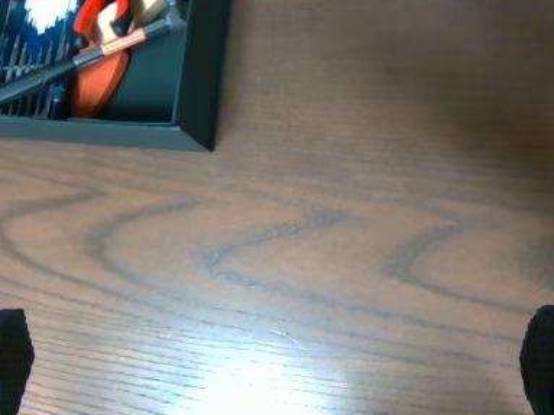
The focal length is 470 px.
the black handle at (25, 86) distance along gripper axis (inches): 11
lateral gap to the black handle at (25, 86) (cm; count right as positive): -17
